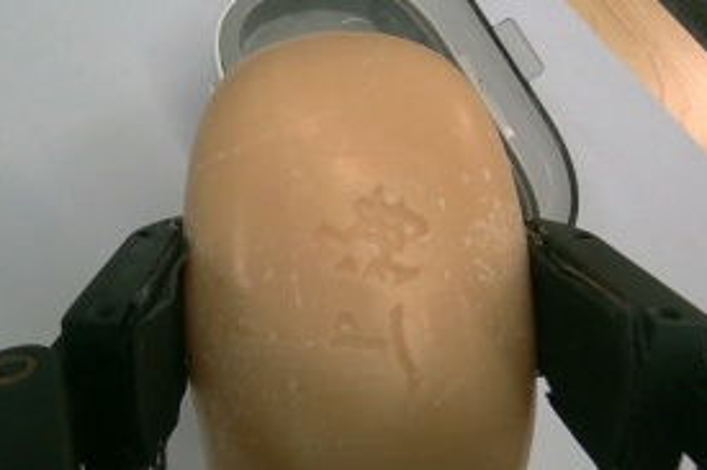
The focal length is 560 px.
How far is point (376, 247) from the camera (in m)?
0.08
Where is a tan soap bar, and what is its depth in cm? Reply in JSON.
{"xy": [361, 327], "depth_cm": 7.5}
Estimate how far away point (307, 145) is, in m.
0.08
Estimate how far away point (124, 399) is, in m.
0.07
